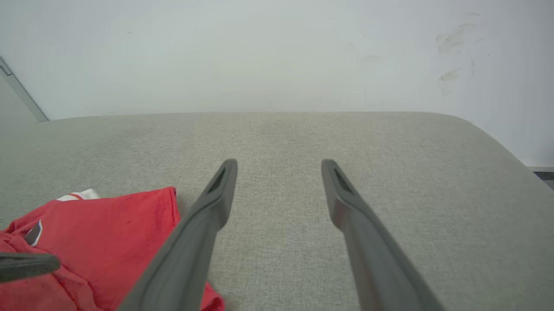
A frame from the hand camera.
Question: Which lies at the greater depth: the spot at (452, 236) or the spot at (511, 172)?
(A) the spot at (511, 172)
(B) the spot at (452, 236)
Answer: A

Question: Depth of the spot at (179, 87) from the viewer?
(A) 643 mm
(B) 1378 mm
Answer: A

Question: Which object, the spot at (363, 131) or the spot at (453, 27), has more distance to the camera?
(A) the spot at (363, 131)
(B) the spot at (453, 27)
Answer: B

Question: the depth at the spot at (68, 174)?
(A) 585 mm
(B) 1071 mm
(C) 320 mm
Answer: C

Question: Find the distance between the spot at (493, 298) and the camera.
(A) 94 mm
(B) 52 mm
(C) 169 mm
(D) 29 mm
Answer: C

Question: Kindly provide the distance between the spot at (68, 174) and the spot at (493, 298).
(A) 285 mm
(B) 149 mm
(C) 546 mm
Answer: C

